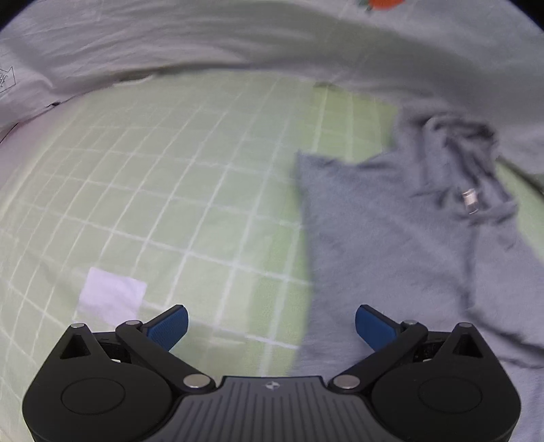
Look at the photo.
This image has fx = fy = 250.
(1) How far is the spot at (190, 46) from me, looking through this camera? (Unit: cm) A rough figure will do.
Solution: 29 centimetres
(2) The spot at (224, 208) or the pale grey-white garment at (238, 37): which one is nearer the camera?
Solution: the spot at (224, 208)
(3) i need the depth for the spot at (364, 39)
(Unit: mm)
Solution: 255 millimetres
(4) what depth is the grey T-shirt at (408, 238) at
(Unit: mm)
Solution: 182 millimetres
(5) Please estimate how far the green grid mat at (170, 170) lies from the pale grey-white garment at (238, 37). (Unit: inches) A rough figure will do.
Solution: 10 inches
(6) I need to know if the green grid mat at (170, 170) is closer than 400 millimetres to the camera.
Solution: yes
